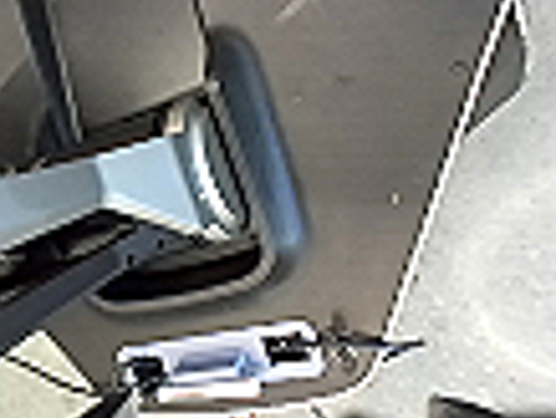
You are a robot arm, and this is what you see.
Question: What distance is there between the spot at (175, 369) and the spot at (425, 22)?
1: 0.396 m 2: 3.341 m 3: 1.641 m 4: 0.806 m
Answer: 1

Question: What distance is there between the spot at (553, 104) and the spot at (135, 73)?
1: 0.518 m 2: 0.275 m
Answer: 1

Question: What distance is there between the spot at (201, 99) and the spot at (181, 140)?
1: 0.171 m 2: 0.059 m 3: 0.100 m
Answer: 2

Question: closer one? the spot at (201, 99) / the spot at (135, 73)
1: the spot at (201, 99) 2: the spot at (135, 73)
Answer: 1

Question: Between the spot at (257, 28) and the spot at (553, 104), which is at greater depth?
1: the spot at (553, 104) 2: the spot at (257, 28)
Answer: 1

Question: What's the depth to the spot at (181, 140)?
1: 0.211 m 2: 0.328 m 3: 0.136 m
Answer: 2

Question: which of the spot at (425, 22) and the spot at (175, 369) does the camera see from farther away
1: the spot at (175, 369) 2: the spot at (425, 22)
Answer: 1

